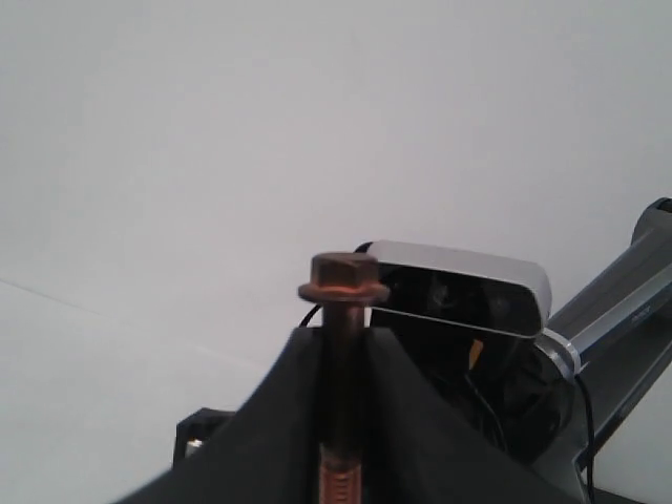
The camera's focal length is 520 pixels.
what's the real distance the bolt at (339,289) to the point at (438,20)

53.9 cm

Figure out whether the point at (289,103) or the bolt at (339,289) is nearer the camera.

the bolt at (339,289)

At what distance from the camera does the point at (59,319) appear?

65.8 cm

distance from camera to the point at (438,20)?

57.5 cm

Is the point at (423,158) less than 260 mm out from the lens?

no

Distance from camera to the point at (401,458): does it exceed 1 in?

yes

